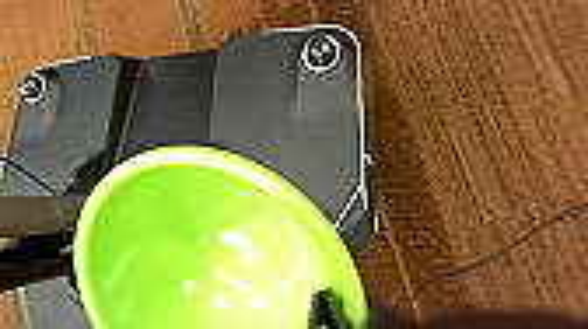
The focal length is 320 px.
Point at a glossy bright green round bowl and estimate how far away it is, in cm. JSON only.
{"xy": [208, 250], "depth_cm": 16.8}
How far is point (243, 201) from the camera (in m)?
0.160
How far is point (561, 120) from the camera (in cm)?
62.8
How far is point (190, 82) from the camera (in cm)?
53.9
